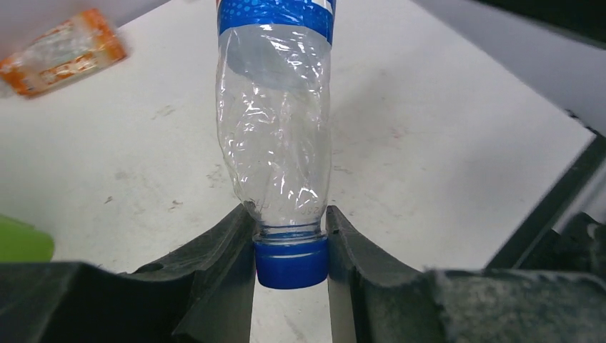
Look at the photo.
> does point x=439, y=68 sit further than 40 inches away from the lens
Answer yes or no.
no
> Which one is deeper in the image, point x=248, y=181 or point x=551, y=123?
point x=551, y=123
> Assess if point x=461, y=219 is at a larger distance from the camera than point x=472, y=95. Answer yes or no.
no
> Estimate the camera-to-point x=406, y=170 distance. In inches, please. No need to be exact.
approximately 19 inches
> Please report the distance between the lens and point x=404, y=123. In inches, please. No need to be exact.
approximately 20 inches
